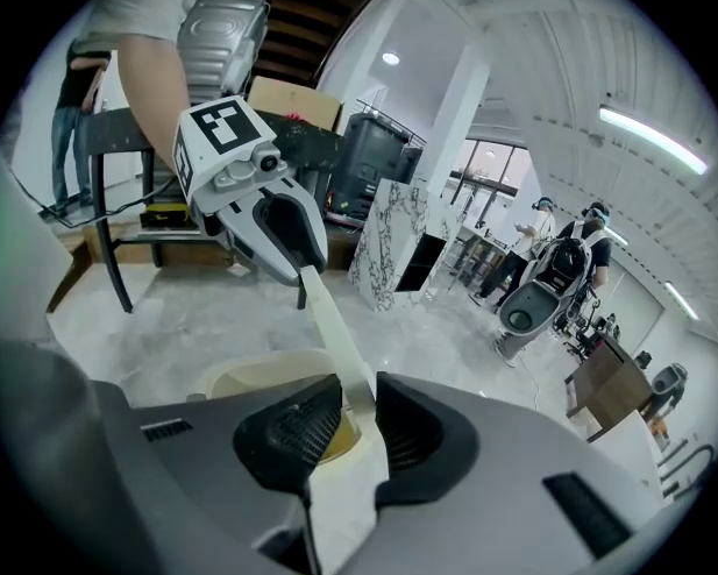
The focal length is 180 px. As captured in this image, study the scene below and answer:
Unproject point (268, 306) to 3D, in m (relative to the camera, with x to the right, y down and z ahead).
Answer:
(-0.516, 0.109, 0.931)

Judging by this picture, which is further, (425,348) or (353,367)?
(425,348)

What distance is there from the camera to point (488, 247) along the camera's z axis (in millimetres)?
2283

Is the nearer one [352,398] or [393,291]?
[352,398]

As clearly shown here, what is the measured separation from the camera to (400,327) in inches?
46.37

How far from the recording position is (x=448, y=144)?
3.945ft

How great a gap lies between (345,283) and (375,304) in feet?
1.108

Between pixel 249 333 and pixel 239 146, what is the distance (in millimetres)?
837

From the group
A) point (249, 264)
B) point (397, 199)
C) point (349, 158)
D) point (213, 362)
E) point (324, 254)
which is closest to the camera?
point (324, 254)

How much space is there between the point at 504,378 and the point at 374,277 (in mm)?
1294

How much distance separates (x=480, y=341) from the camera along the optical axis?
1360mm

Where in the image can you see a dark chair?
(106, 240)

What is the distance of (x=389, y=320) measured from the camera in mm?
1202

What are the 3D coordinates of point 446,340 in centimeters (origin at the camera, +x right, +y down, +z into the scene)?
(66.3, 40.2, 122.6)

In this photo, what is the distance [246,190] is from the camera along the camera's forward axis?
0.135 m

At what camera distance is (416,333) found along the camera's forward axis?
3.860ft

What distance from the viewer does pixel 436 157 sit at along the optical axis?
1282 mm

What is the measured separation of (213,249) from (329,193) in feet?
3.532
